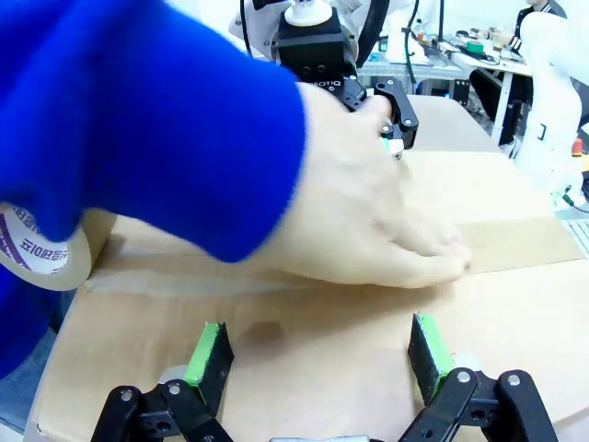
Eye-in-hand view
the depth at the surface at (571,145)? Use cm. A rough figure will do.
It's 49 cm away.

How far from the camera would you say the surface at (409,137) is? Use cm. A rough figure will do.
About 23 cm from the camera.

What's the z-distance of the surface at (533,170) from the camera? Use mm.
It's roughly 552 mm from the lens.

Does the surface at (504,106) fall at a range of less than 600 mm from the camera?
Nope

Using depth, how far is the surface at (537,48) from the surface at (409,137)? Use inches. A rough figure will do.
Estimated: 21 in.

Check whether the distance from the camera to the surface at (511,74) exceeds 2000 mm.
Nope

